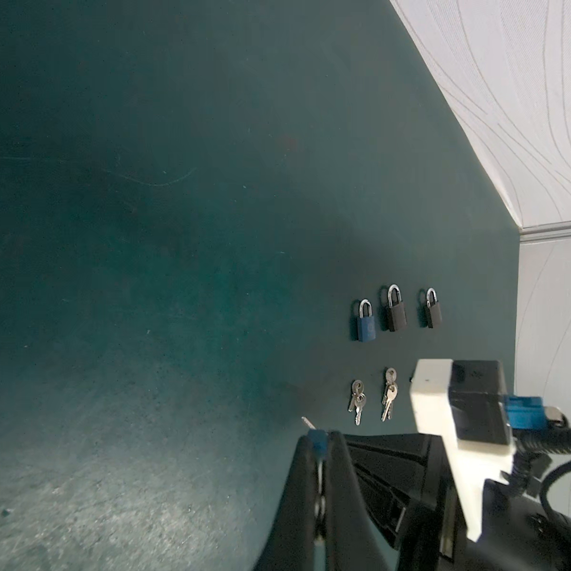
If the camera were level and pointing due north, would the padlock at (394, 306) be toward the west or east? Answer: east
Which side edge, left or right, would the padlock leave the frame through if it took the longest horizontal path out? Answer: left
